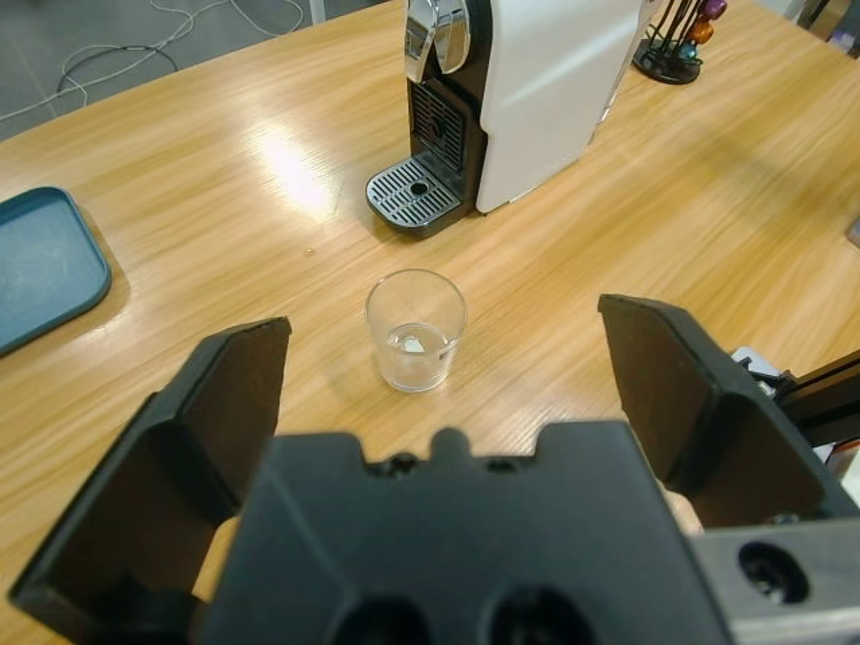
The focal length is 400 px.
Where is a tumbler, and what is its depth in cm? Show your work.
Location: (415, 331)
Edges: (416, 269), (416, 391)
Span in pixels = 391 - 269 = 122 px
Actual span ~ 10.0 cm
Depth = focal length * actual span / span in pixels = 400 * 10.0 / 122 = 32.8 cm
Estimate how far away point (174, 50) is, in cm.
172.2
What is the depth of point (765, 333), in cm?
39.7
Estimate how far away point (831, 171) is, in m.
0.525
